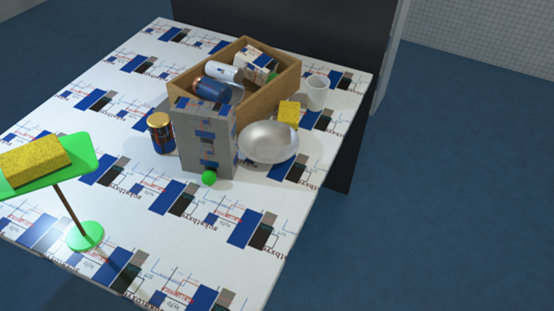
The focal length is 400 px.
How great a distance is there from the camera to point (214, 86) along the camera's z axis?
125.2cm

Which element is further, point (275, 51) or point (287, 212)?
point (275, 51)

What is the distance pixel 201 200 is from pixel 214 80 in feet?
1.310

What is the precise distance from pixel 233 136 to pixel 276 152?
0.205m

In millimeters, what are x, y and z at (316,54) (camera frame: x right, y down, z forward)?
(168, -432, 1723)

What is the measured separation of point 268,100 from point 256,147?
6.74 inches

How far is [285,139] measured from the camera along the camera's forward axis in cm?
126.9

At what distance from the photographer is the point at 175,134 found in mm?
1074

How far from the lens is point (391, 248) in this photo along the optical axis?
6.691 ft

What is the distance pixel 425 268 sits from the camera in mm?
1970

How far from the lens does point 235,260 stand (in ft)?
3.253

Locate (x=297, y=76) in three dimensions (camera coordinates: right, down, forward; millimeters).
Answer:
(70, -276, 1401)

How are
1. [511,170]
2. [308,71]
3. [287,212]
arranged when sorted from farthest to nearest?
[511,170], [308,71], [287,212]

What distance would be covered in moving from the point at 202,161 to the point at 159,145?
15.5 centimetres

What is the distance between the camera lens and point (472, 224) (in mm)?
2153

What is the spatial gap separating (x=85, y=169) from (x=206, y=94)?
1.740 ft

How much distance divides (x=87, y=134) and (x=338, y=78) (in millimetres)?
940

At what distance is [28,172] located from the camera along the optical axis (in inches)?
30.14

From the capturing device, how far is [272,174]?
1.182 meters

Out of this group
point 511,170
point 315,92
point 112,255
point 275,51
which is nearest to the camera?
point 112,255

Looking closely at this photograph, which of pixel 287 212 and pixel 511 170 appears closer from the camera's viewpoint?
pixel 287 212

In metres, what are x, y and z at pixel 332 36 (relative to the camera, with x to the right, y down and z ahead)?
(0.224, -0.483, 1.634)

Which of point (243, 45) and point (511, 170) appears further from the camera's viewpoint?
point (511, 170)
